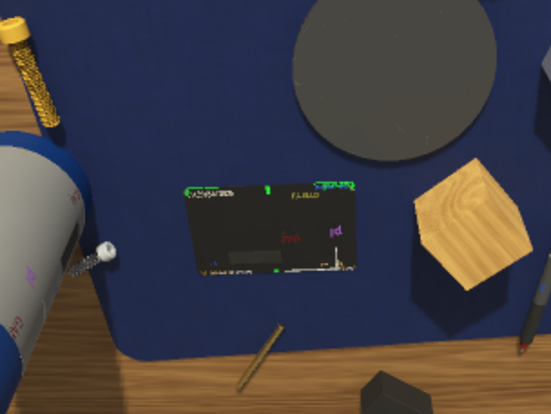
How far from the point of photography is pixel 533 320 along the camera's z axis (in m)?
0.422

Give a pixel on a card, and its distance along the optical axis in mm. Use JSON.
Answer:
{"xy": [272, 227], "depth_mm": 405}

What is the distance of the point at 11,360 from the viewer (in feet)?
0.953

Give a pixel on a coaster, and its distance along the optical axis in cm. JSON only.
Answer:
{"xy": [394, 60], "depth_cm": 35.0}

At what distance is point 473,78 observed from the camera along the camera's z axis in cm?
35.3

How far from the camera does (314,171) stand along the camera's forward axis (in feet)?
1.269

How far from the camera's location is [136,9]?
1.143ft

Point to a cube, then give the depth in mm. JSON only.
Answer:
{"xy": [472, 226], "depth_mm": 355}

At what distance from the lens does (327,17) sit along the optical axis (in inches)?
13.44

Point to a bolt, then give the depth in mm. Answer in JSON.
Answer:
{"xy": [28, 68], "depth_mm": 355}

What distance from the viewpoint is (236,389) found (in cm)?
47.3

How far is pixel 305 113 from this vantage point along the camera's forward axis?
36.6 cm
